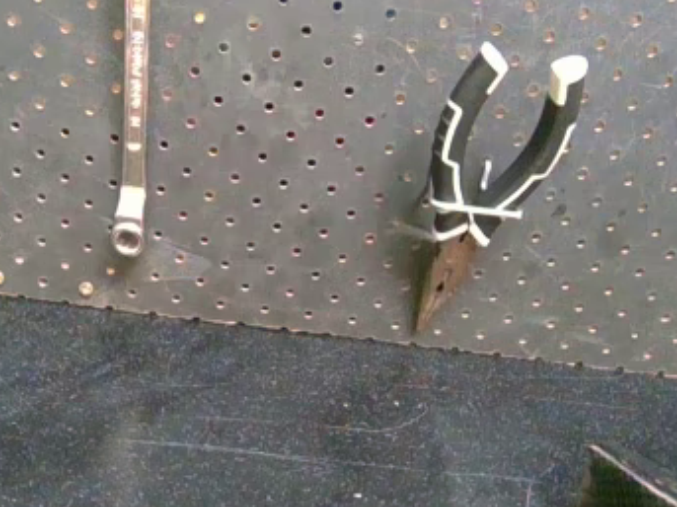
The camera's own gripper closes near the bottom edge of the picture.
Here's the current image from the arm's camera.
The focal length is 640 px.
What lateral offset do the fingertips have to make up to be aligned with the silver wrench?
Answer:
2.9 in left
fingertips—the pliers at (466,221) distance?
Answer:
approximately 9.8 in
8 in forward along the gripper axis — would that still leave it short of the silver wrench? Return a boolean.
Answer:
true
